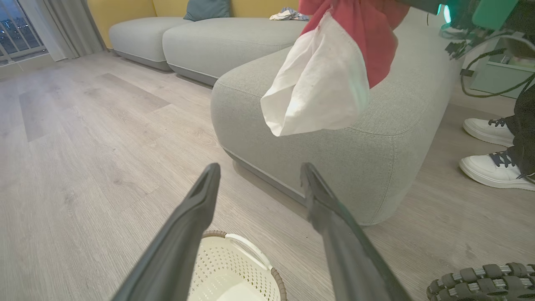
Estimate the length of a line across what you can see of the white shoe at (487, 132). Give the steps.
Real size ≈ 9.2 cm
Edge pixels: (486, 141), (491, 119)
Apparent size = √((491 − 486)² + (141 − 119)²) = 23 px
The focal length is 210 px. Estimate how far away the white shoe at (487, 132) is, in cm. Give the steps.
Depth = focal length × real size / apparent size = 210 × 9.2 / 23 = 84.0 cm
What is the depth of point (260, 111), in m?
0.485
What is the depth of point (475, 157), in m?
0.667
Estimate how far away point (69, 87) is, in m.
1.656
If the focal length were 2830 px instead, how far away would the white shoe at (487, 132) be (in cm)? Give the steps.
Depth = focal length × real size / apparent size = 2830 × 9.2 / 23 = 1132.0 cm
